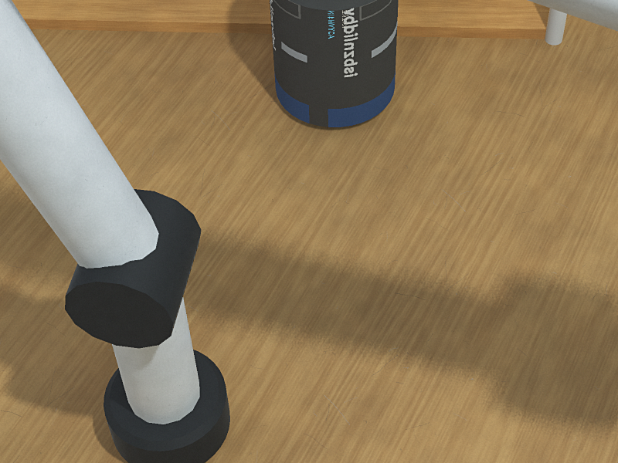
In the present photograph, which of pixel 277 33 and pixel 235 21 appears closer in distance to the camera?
pixel 277 33

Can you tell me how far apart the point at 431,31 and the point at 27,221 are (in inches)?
13.09

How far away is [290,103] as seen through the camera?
81.2cm

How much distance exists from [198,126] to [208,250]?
115mm

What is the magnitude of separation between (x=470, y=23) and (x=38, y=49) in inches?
18.88

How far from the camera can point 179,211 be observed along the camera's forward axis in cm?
55.3

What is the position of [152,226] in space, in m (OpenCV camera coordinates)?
(-0.072, -0.002, 0.534)

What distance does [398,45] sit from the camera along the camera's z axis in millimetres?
873

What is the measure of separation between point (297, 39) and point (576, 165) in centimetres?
20.9

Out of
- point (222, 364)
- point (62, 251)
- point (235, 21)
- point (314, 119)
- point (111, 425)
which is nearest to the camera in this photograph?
point (111, 425)

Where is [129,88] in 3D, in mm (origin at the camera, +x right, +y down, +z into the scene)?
(-132, -106, 851)

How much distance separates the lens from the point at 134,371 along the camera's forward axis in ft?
1.936

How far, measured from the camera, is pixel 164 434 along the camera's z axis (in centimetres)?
62.4

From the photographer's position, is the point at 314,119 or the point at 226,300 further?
the point at 314,119

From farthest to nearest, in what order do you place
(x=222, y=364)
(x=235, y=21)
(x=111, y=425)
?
(x=235, y=21)
(x=222, y=364)
(x=111, y=425)

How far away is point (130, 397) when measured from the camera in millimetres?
621

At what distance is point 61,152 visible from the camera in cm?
47.7

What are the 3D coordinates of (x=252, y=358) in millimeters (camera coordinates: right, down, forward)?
(-34, 77, 696)

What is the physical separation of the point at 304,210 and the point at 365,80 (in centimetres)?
9.9

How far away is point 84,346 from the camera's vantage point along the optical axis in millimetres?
705

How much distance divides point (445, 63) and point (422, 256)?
0.185 metres

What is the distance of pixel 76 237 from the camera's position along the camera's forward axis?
0.509m
